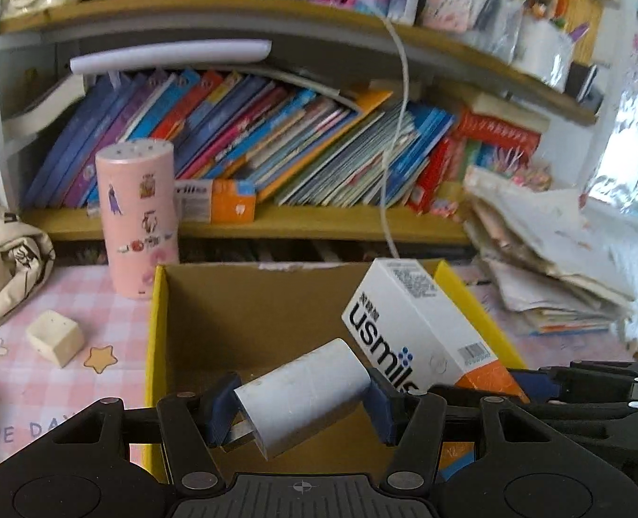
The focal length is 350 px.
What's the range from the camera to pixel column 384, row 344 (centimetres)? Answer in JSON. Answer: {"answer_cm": 20.3}
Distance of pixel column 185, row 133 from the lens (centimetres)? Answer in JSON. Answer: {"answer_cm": 42.3}
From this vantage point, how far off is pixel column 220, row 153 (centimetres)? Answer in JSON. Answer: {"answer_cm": 44.7}
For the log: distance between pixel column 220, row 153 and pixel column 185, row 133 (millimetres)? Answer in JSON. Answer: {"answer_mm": 55}
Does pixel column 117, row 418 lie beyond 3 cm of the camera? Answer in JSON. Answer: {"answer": true}
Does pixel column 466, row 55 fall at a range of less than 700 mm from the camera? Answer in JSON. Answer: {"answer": true}
